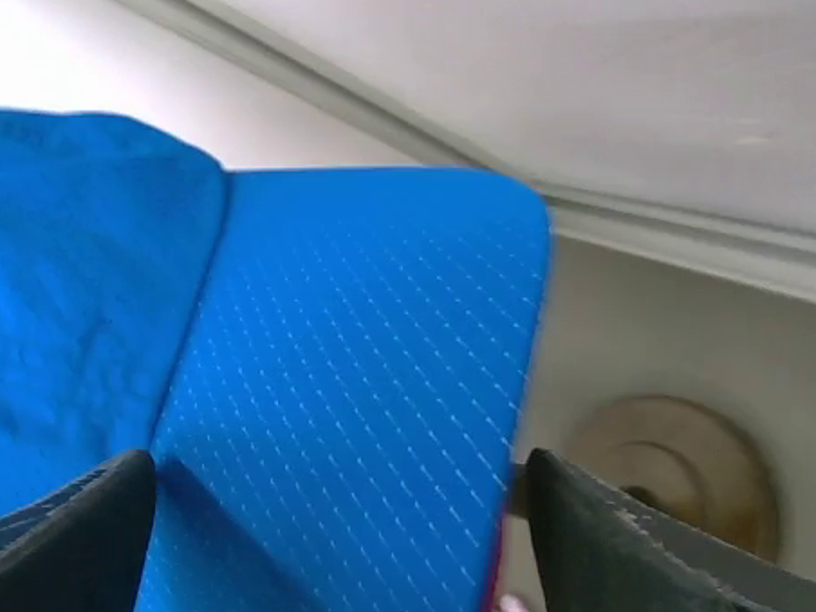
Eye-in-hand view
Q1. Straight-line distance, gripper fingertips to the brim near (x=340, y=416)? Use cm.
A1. around 1.4cm

